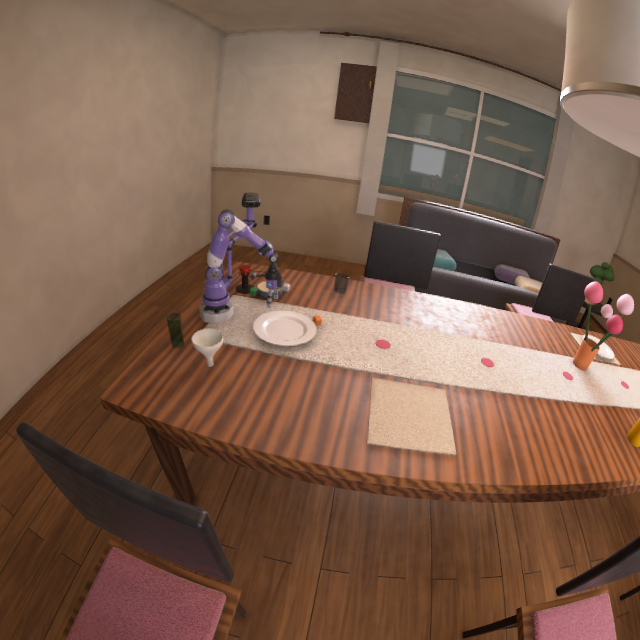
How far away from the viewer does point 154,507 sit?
1.275 feet

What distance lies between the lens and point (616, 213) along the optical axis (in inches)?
123.23

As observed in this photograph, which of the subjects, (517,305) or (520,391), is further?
(517,305)

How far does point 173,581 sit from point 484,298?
2.95 meters

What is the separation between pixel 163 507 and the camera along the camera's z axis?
1.282 ft

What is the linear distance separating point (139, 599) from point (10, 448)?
1557 mm

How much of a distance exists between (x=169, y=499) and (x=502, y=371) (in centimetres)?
131.6

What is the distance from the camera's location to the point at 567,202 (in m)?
3.29

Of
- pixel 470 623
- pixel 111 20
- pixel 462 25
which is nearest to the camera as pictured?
pixel 470 623

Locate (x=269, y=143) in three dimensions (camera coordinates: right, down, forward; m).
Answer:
(-0.636, -2.222, 3.663)

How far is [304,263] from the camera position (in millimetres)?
4063

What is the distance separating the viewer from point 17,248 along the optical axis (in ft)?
4.68

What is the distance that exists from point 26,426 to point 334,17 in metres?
3.96

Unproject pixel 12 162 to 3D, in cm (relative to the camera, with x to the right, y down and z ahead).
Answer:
(-188.3, -96.5, 118.8)

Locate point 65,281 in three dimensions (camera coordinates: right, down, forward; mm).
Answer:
(-1940, -294, 1948)

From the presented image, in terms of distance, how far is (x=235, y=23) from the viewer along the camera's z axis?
2587 mm

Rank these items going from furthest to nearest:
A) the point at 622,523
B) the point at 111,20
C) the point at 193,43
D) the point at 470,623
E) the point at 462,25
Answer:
the point at 193,43
the point at 462,25
the point at 111,20
the point at 622,523
the point at 470,623

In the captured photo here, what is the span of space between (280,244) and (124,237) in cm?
217.0

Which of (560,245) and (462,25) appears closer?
(462,25)

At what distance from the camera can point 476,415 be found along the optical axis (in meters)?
1.02

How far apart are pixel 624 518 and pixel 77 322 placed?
14.222 ft

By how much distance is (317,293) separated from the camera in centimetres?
167.5

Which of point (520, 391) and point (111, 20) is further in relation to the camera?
point (111, 20)
